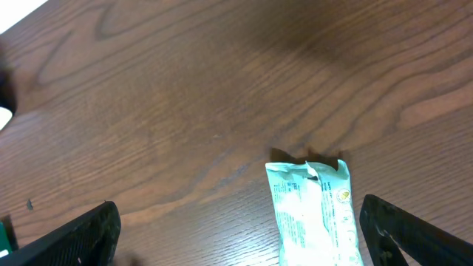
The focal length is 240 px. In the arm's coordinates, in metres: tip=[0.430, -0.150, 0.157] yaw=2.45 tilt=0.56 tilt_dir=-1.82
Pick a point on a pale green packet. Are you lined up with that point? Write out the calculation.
Pale green packet: pixel (311, 189)
Where the gripper would land: (273, 178)
Error right in the picture ≈ 0.035 m
Error up in the picture ≈ -0.008 m
Picture right, in the arm's axes = (cos(yaw), sin(yaw)) = (cos(2.45), sin(2.45)) = (-0.770, 0.638)
Picture up, in the arm's axes = (-sin(yaw), cos(yaw)) = (-0.638, -0.770)
Move = error right × picture right + error up × picture up = 0.035 × (-0.770, 0.638) + (-0.008) × (-0.638, -0.770) = (-0.022, 0.028) m
New position = tip + move = (0.430, -0.150) + (-0.022, 0.028) = (0.408, -0.122) m
Length of the move = √((-0.022)² + 0.028²) = 0.036 m
Lined up (within 0.02 m)? 0.036 ≥ 0.02, so no
